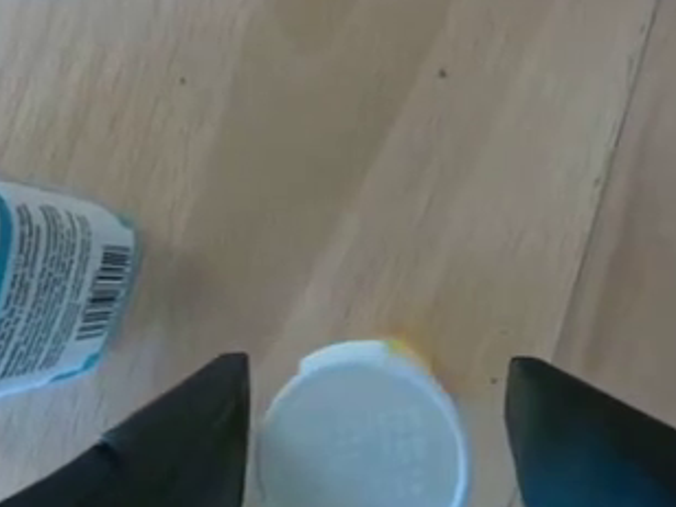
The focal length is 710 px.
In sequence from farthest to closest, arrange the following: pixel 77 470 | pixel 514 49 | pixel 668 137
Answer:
1. pixel 668 137
2. pixel 514 49
3. pixel 77 470

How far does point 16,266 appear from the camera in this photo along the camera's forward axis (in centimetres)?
10.4

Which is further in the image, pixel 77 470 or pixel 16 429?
pixel 16 429

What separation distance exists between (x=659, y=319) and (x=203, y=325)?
202mm

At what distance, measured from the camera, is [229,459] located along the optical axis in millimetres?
87

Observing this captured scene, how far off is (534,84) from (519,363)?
65mm

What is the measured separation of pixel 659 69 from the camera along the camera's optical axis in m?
0.28

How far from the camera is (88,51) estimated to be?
6.12 inches

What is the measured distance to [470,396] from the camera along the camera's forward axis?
0.14 meters

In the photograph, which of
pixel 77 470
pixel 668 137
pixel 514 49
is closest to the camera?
pixel 77 470

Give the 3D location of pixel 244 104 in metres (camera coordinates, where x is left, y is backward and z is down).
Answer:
(0.020, -0.151, -0.031)

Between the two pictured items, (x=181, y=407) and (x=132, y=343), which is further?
(x=132, y=343)

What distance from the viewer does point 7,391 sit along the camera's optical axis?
4.69 inches

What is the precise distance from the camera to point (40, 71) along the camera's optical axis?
0.514ft

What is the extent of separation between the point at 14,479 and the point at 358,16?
0.12 meters

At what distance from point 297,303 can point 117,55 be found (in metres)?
0.07

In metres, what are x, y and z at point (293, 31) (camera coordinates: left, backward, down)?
(0.009, -0.150, -0.046)

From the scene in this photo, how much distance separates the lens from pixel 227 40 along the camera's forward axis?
0.498 feet

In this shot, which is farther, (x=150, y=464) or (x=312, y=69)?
(x=312, y=69)

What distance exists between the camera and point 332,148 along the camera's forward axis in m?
0.15

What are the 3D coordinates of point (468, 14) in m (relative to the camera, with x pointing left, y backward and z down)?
(-0.026, -0.146, -0.049)

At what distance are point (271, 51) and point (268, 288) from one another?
0.05 metres
